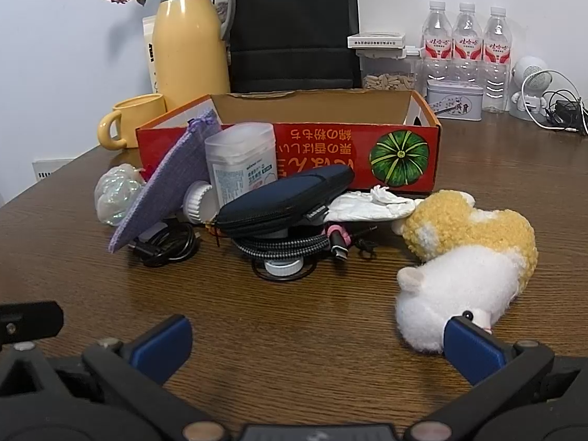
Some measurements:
**Viewed upside down, would the yellow jug look lower in the photo than the yellow mug?**
Yes

**Which half of the frame is the worse place to drop a tool that must not touch the yellow jug, left or right?**
Left

**Ignoring the half of the frame that the yellow mug is missing from, which half remains to look at, left or right?**
Left

**Would a depth camera at this viewpoint give the yellow mug a lesser depth reading than the white cap at (x=201, y=207)?**
No

**If a loop walks image rows from top to bottom, which of the white cap at (x=201, y=207) or the yellow jug does it hit last?**
The white cap

